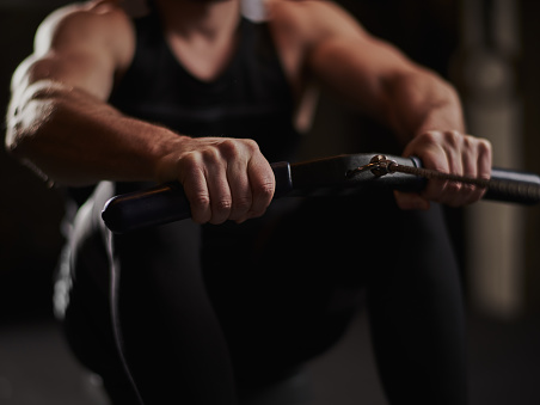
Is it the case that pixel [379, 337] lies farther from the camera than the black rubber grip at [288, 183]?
yes

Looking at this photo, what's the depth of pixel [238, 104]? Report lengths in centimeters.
~173.0 cm

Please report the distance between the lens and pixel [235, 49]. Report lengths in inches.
~68.5 in

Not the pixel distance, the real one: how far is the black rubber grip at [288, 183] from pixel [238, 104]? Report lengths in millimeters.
~547 mm

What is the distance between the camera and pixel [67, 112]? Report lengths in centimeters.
~134.0 cm

